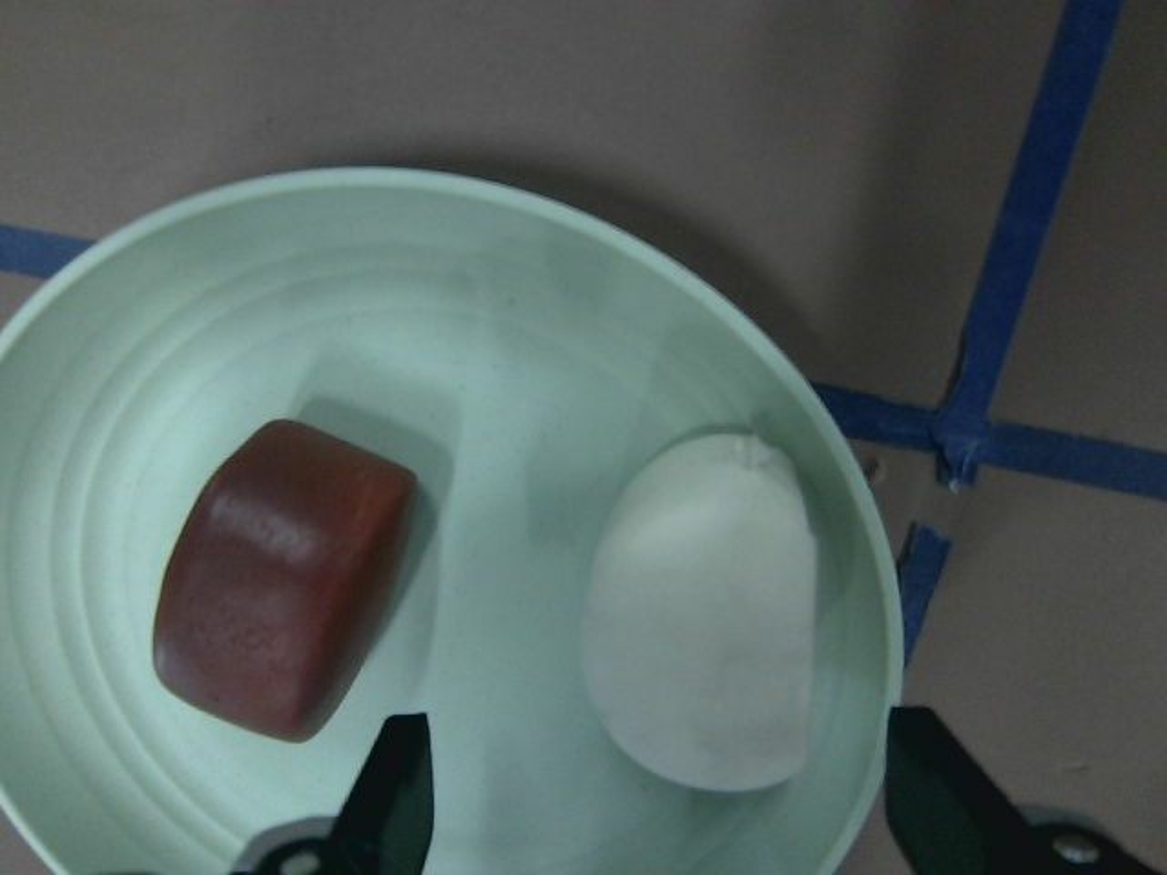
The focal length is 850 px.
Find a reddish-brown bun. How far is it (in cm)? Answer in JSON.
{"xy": [281, 573], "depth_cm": 15.3}
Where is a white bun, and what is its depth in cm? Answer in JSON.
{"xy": [702, 611], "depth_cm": 15.4}
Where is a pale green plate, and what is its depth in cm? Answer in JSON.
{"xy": [493, 294], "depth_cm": 16.8}
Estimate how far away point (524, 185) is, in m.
0.168
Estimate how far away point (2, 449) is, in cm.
17.0
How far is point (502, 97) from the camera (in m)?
0.164
